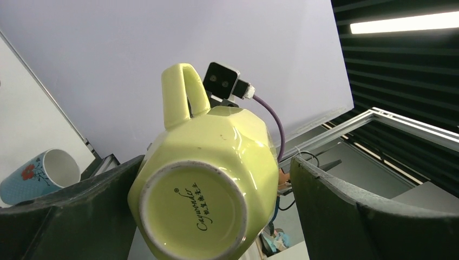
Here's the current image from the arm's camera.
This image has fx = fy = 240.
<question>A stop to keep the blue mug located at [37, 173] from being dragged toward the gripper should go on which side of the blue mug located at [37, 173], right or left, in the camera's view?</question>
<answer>right</answer>
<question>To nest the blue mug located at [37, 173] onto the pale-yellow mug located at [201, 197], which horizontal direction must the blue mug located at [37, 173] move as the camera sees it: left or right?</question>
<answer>right</answer>
